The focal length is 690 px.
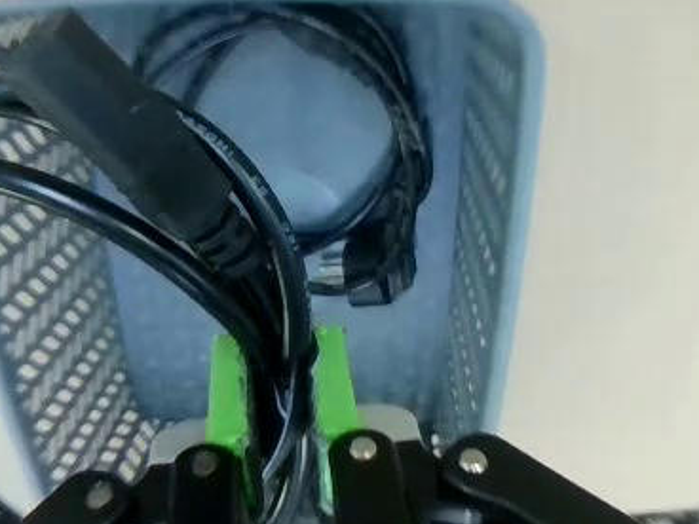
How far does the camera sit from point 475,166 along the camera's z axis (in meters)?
0.302

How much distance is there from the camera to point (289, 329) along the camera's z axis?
0.482 feet

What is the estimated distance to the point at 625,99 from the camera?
1.080 ft

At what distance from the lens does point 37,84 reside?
0.094 m

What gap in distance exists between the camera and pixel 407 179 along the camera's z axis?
13.48 inches

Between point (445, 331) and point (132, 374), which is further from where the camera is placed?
point (132, 374)

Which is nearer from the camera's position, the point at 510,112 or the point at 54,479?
the point at 510,112

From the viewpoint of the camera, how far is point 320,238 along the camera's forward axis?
1.213 ft

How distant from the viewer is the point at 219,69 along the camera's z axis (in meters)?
0.336

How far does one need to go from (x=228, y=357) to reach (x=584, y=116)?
10.22 inches

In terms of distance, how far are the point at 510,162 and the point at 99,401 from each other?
283 mm

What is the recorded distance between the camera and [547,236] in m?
0.371

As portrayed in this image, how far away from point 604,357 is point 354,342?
0.156m

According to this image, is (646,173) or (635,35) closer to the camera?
(635,35)

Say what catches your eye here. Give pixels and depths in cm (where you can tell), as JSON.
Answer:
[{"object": "coiled thin black cable", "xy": [137, 238]}, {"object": "grey perforated plastic basket", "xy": [498, 234], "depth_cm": 25.3}]

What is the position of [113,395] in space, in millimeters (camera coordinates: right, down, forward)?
(-146, 86, 409)

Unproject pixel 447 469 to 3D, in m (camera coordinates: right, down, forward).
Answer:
(0.016, 0.033, 0.107)

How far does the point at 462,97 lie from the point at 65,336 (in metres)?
0.241
